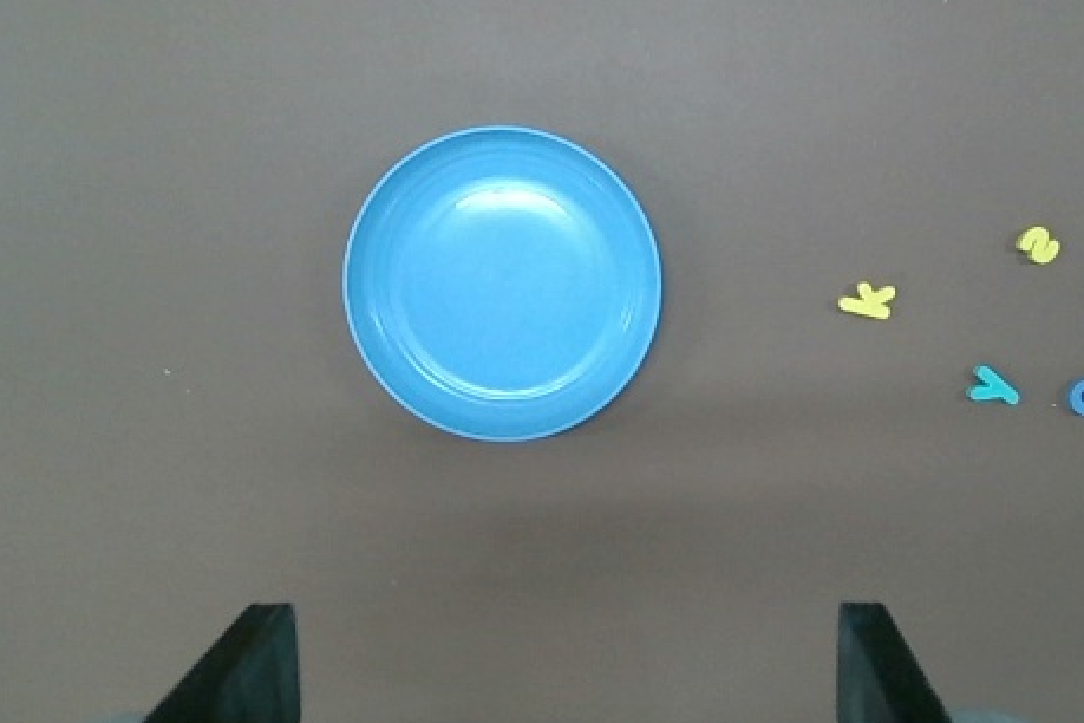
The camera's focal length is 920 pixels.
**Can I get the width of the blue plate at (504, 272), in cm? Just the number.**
19.5

